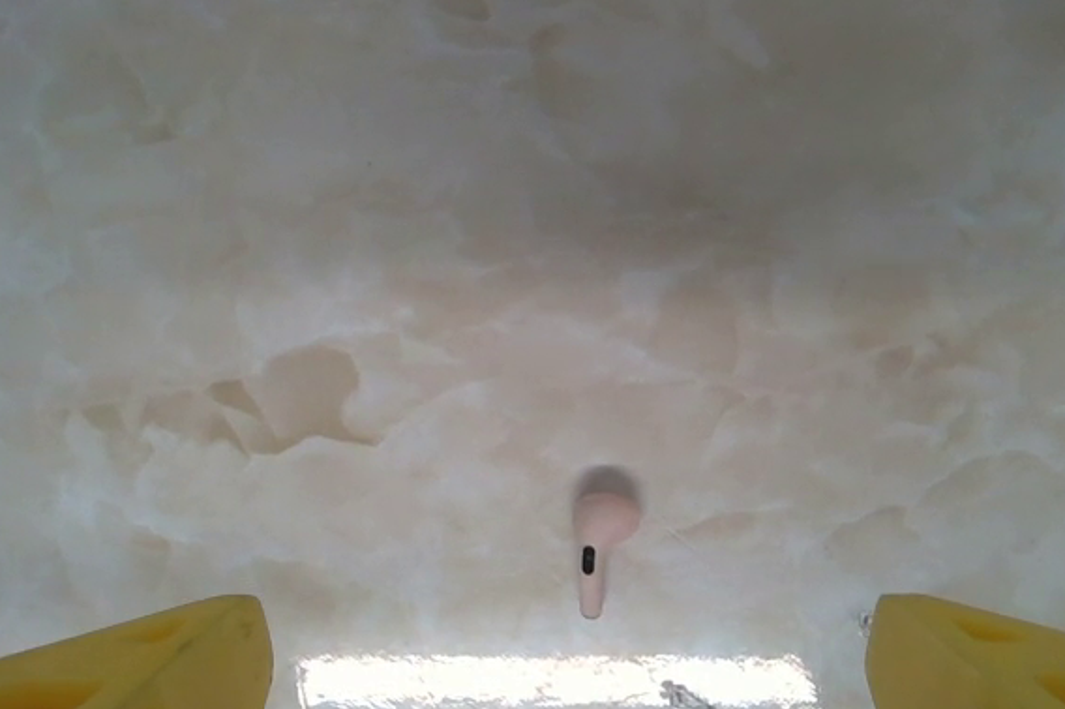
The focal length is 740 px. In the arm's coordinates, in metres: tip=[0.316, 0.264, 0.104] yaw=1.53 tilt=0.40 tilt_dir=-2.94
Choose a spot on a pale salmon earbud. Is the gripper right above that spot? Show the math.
Pale salmon earbud: pixel (604, 518)
Going straight down, the gripper lands at: (602, 470)
Gap right in the picture ~ 0.000 m
Gap up in the picture ~ -0.011 m
Picture right, in the arm's axes = (cos(yaw), sin(yaw)) = (cos(1.53), sin(1.53)) = (0.041, 0.999)
Picture up, in the arm's axes = (-sin(yaw), cos(yaw)) = (-0.999, 0.041)
Move = gap right * picture right + gap up * picture up = 0.000 * (0.041, 0.999) + (-0.011) * (-0.999, 0.041) = (0.011, 0.000) m
Target = tip + move = (0.316, 0.264) + (0.011, 0.000) = (0.327, 0.264) m
Distance to move = sqrt(0.011**2 + 0.000**2) = 0.011 m
Lined up (within 0.02 m)? 0.011 < 0.02, so yes
